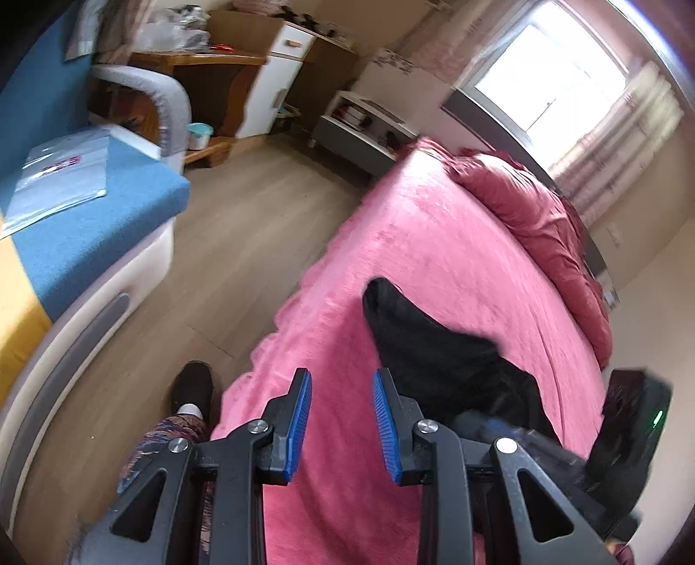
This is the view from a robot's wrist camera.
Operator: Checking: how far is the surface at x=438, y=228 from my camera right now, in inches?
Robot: Around 20.8 in.
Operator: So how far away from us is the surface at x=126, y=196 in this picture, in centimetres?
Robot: 34.0 cm, roughly.
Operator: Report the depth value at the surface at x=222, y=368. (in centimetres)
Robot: Looks like 61.1 cm.
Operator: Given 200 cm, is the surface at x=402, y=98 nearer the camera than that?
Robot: yep
